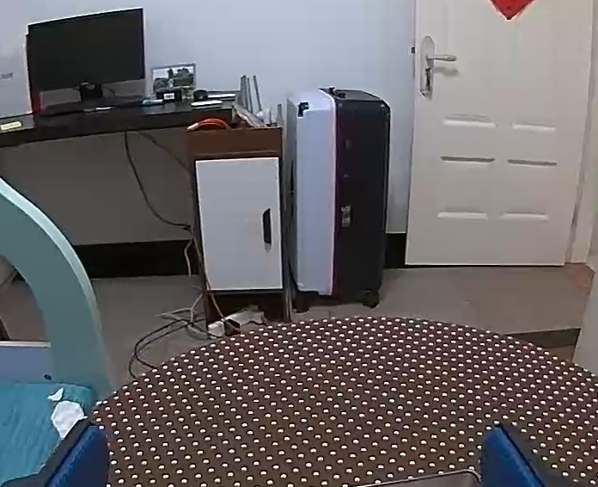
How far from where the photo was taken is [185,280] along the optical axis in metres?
2.354

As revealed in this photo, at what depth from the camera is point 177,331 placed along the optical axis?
6.442ft

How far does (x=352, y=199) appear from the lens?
6.138ft

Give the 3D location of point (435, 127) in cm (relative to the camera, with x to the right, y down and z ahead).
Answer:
(56.9, -49.0, 213.4)

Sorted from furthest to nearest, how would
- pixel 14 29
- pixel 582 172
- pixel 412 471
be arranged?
pixel 582 172, pixel 14 29, pixel 412 471

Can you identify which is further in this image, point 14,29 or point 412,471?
point 14,29

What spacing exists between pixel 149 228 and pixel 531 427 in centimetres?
216.6

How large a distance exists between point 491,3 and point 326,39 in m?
0.707

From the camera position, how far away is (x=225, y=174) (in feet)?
5.415

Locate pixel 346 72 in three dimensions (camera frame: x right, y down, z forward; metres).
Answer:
(0.198, -0.715, 2.128)

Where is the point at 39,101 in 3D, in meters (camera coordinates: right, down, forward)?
(-1.121, -0.636, 2.043)

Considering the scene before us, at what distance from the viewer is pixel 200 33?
6.716 ft

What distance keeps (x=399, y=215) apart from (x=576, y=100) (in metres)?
0.983

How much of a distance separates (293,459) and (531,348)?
0.983 feet

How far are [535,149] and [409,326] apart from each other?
189.9cm

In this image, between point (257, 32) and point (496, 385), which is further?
point (257, 32)

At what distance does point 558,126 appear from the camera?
2114 millimetres

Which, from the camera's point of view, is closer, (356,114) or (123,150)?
(356,114)

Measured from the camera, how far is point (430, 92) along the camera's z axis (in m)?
2.076

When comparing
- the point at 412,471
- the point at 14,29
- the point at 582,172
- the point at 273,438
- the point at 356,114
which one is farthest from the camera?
the point at 582,172

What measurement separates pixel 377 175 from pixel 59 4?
151.2 cm

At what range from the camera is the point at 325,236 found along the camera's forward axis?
1920mm

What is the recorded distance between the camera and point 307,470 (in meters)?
0.388
